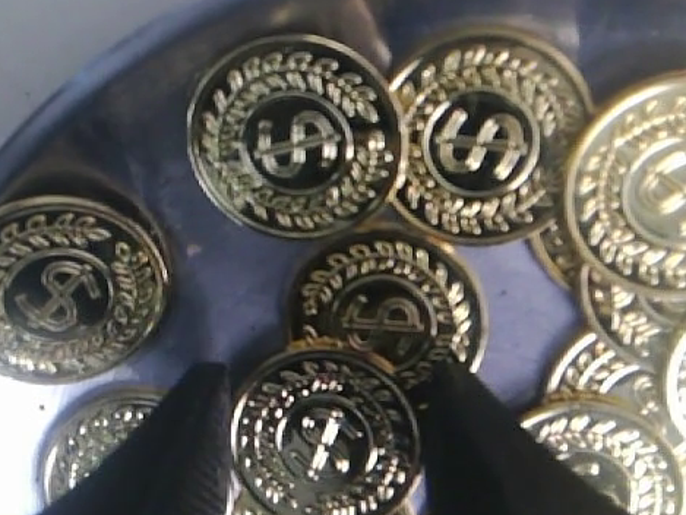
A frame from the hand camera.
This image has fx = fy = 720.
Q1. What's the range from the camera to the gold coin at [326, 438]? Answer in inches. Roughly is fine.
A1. About 5in.

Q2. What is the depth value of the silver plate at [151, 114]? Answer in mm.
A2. About 109mm.

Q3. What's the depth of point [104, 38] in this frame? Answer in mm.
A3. About 115mm.

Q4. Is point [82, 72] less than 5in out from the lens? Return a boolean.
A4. True

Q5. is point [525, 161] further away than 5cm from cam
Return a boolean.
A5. True

